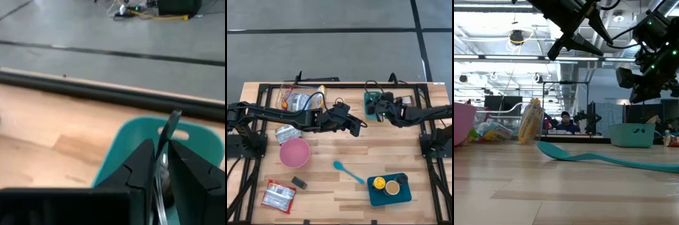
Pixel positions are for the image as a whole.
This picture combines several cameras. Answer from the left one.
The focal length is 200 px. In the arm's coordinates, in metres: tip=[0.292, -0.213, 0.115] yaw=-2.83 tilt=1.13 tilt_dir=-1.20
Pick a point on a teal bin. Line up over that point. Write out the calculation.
Teal bin: at (199, 143)
Where the gripper would land: (167, 218)
Offset right in the picture ≈ 0.039 m
Offset up in the picture ≈ 0.062 m
Picture right, in the arm's axes = (cos(yaw), sin(yaw)) = (cos(-2.83), sin(-2.83)) = (-0.952, -0.307)
Picture up, in the arm's axes = (-sin(yaw), cos(yaw)) = (0.307, -0.952)
Move = offset right * picture right + offset up * picture up = 0.039 * (-0.952, -0.307) + 0.062 * (0.307, -0.952) = (-0.018, -0.071) m
Goal = tip + move = (0.292, -0.213) + (-0.018, -0.071) = (0.274, -0.284) m
Length of the move = sqrt((-0.018)^2 + (-0.071)^2) = 0.073 m
Already lined up (within 0.02 m)? 0.073 >= 0.02, so no
